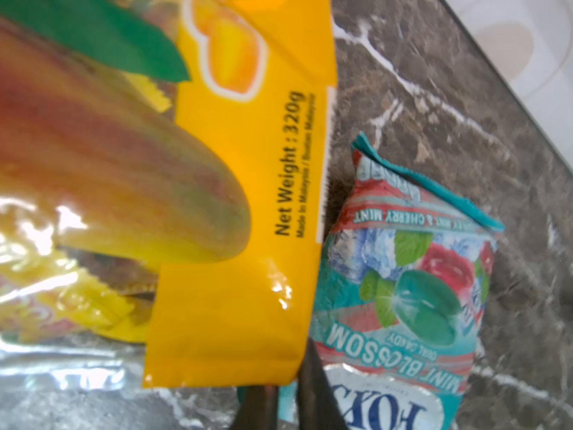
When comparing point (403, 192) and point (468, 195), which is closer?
point (403, 192)

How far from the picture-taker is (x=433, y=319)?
0.13 metres

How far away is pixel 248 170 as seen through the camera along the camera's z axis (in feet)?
0.23

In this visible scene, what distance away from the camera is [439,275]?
0.419 feet

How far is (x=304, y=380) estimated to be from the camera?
7.1cm

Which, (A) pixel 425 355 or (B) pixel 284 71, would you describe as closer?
(B) pixel 284 71

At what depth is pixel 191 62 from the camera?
68mm

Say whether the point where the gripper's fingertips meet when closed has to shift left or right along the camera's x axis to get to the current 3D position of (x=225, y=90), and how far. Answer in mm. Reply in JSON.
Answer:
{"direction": "left", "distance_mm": 18}

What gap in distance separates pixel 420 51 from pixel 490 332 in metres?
0.21

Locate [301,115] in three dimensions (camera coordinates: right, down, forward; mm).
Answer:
(5, -29, 75)

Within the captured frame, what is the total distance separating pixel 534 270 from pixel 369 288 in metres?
0.20

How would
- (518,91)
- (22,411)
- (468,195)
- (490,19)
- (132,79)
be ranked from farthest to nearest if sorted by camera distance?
(518,91) → (490,19) → (468,195) → (22,411) → (132,79)

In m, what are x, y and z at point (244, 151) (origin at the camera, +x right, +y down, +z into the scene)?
(-0.012, -0.018, 0.071)

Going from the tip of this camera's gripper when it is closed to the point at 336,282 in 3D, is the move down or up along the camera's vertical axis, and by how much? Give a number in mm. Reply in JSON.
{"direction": "up", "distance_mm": 19}

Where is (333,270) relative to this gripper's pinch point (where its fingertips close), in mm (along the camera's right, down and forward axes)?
(23, -24, 23)

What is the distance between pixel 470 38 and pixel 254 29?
0.738 ft

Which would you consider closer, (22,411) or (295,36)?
(295,36)

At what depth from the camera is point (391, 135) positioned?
0.17 meters

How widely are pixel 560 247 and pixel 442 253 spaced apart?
19.1cm

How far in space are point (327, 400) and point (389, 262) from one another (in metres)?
0.07

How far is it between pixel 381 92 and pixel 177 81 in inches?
5.91

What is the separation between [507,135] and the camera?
206mm

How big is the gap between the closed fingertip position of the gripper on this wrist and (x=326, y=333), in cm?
2.5

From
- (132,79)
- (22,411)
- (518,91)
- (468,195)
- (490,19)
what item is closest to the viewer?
(132,79)

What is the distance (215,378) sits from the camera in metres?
0.07

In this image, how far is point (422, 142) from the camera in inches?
7.03

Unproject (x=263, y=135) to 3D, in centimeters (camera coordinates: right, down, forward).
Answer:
(-0.7, -2.2, 7.2)
